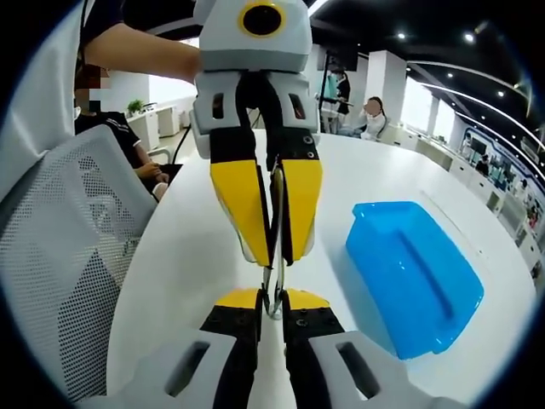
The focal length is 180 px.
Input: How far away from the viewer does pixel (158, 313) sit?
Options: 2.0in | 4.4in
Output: 4.4in
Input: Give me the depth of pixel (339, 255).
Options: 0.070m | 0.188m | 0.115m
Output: 0.188m
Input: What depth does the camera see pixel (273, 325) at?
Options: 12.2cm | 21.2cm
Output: 12.2cm
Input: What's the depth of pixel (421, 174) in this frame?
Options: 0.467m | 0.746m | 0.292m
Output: 0.467m
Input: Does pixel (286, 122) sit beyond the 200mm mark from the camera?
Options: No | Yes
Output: No
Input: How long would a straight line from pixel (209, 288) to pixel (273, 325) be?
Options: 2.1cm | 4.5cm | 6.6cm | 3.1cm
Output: 6.6cm
